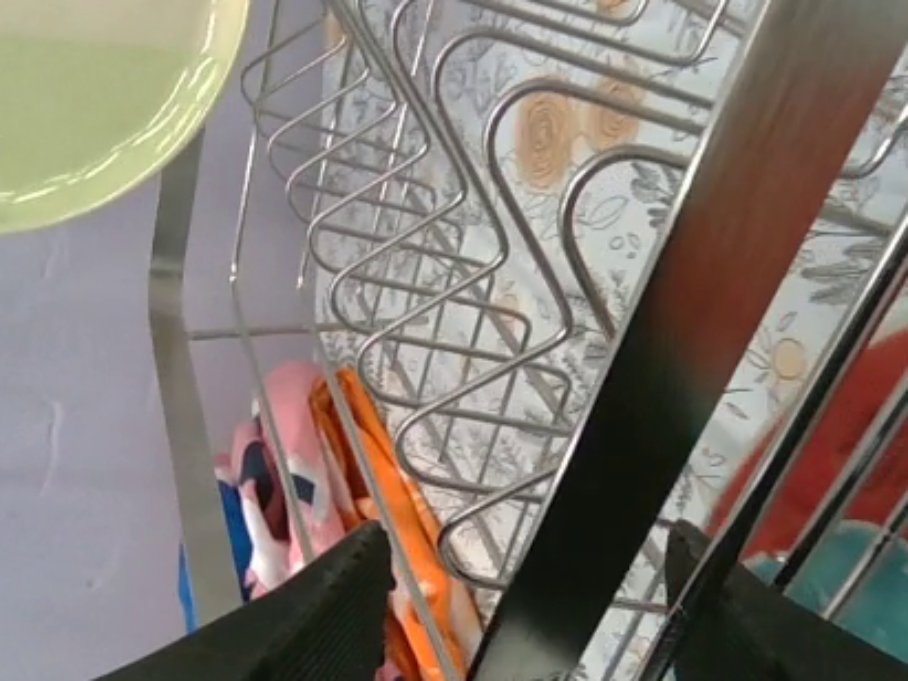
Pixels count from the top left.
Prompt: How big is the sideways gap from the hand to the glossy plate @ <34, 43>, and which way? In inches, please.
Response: left 5.6

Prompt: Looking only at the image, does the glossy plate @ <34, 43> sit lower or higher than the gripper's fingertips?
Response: higher

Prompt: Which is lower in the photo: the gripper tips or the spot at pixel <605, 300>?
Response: the gripper tips

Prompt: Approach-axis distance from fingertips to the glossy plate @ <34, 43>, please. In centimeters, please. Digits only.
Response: 16.2

